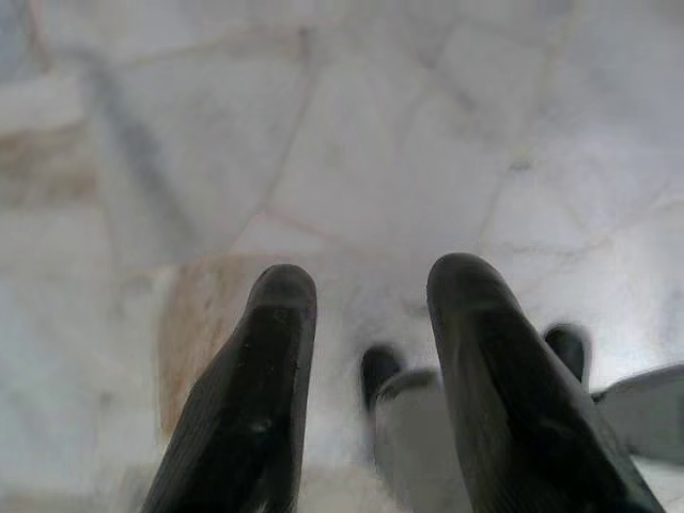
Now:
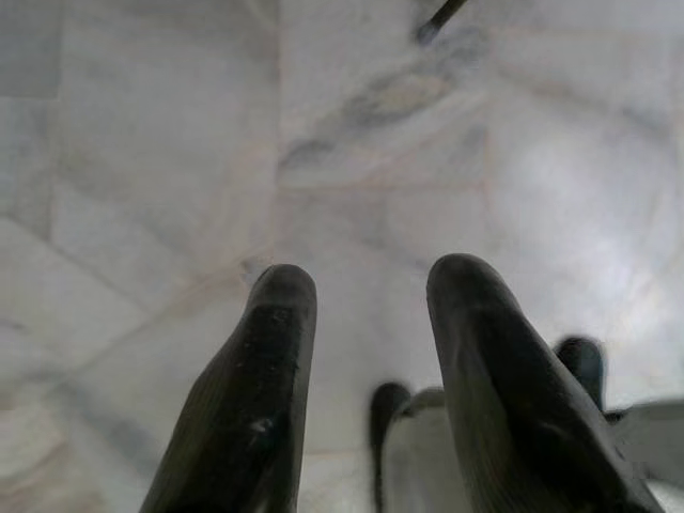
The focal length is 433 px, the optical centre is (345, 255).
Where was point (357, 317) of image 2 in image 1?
[387, 127]
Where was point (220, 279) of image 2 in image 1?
[279, 43]
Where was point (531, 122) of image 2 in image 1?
[623, 18]
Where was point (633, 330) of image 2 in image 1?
[636, 248]
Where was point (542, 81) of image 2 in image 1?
out of view
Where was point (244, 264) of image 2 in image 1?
[305, 38]
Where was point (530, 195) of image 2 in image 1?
[593, 84]
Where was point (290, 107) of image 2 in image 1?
out of view
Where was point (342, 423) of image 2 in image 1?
[335, 214]
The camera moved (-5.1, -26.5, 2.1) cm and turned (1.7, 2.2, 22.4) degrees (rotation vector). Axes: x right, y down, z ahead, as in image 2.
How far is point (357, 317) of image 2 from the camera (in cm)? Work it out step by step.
In image 1: (387, 127)
Lens distortion: small
Corrected for the turn = (387, 127) rotated by (-1.7, -2.2, -22.4) degrees = (321, 138)
Disparity in y = 138 - 317 = -179 px
Pixels from centre = 138 - 255 = -117 px
Depth = (focal length * move down - pixels from centre * move ahead) / disparity = (433 * (-26.5) - (-117) * 2.1) / (-179) = (-11474.5 - (-245.7)) / (-179) = -11228.8 / (-179) = 62.7 cm
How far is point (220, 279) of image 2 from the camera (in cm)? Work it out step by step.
In image 1: (279, 43)
Lens distortion: small
Corrected for the turn = (279, 43) rotated by (-1.7, -2.2, -22.4) degrees = (190, 100)
Disparity in y = 100 - 279 = -179 px
Pixels from centre = 100 - 255 = -155 px
Depth = (focal length * move down - pixels from centre * move ahead) / disparity = (433 * (-26.5) - (-155) * 2.1) / (-179) = (-11474.5 - (-325.5)) / (-179) = -11149 / (-179) = 62.3 cm
